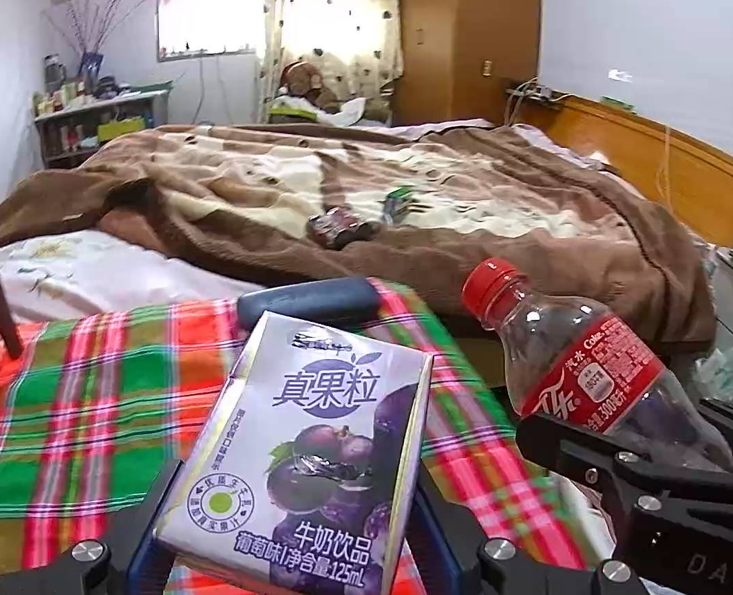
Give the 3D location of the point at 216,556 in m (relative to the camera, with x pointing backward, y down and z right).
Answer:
(-0.069, 0.051, -0.029)

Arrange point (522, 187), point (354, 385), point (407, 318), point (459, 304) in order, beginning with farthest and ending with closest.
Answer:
point (522, 187) > point (459, 304) > point (407, 318) > point (354, 385)

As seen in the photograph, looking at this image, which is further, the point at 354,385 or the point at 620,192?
the point at 620,192

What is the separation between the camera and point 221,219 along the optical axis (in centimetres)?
74.1

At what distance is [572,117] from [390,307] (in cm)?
179.3

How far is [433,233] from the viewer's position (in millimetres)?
799

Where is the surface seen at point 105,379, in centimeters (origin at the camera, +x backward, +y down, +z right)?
(-30.7, 6.5, -22.1)

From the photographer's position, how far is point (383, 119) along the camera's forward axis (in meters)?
2.50

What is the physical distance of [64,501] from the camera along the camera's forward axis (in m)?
0.20

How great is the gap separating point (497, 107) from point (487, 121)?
0.350ft

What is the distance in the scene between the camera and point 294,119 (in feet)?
7.32

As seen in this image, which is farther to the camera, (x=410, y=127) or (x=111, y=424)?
(x=410, y=127)

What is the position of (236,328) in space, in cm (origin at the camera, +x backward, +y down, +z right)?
(-38.9, 2.8, -12.3)

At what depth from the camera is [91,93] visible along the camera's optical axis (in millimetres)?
1836

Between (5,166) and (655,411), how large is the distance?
2.22 meters

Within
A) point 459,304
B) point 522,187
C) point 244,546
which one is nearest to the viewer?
point 244,546

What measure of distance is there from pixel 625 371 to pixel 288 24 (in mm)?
2673

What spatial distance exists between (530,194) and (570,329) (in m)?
1.20

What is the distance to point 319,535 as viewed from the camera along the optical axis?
75 millimetres

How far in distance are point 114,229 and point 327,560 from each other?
804 millimetres

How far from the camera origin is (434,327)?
425mm

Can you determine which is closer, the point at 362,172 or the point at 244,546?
the point at 244,546

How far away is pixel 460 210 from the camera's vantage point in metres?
0.98
